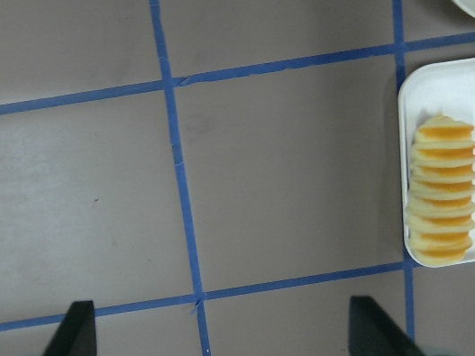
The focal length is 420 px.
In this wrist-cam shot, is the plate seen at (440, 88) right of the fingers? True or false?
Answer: true
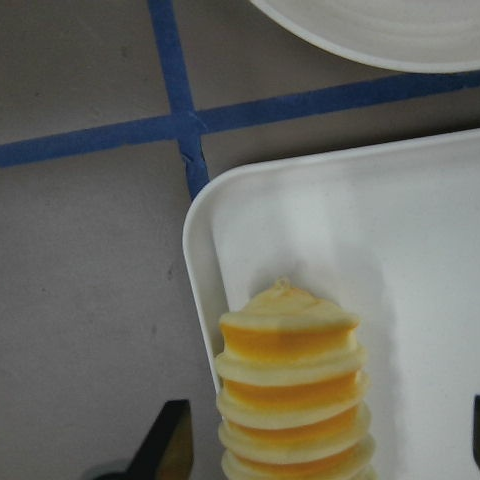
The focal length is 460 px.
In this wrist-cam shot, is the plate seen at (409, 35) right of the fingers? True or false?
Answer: true
